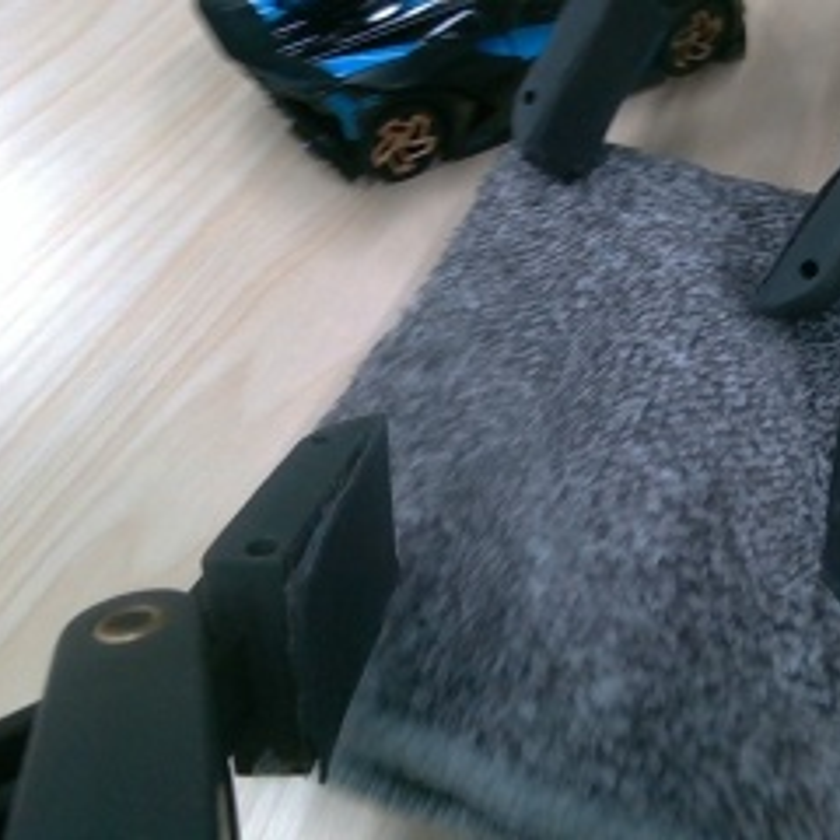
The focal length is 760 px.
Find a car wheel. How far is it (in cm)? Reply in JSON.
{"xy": [404, 145], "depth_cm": 18.6}
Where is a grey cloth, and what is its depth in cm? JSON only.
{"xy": [621, 691], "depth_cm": 8.9}
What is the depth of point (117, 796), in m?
0.044
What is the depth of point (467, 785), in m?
0.088
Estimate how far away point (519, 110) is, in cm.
15.6
